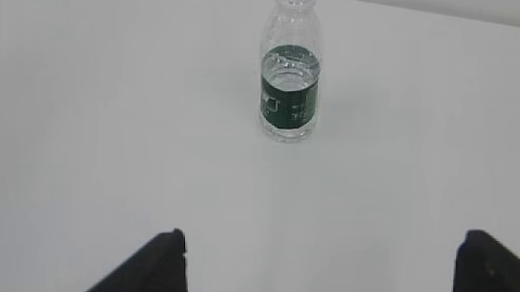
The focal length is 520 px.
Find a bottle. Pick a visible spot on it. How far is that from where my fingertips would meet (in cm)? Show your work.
Where the fingertips would meet: at (318, 249), depth ≈ 12.1 cm
Bottle: at (291, 36), depth ≈ 44.4 cm
Forward = object depth - fingertip depth = 44.4 - 12.1 = 32.3 cm
Right of the fingertips ≈ -2.6 cm
Down from the fingertips ≈ -11.4 cm
Straight-line distance = √(forward² + right² + down²) = √(32.3² + (-2.6)² + (-11.4)²) = 34.4 cm
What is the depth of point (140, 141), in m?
0.513
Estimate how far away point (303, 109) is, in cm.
49.6
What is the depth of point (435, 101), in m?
0.594
